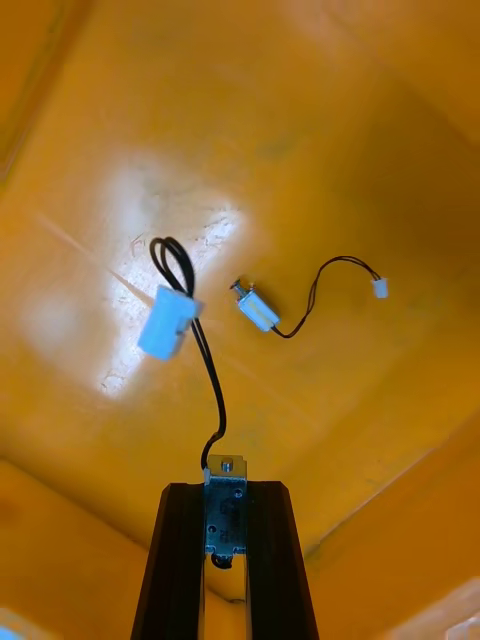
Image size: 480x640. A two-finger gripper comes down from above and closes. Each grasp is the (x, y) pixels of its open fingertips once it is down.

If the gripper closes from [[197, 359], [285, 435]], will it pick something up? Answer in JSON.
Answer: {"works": false, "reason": "misses"}

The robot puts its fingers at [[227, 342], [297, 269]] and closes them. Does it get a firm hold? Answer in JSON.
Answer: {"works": true}

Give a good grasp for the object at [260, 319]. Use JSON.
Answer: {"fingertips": [[234, 325], [282, 283]]}

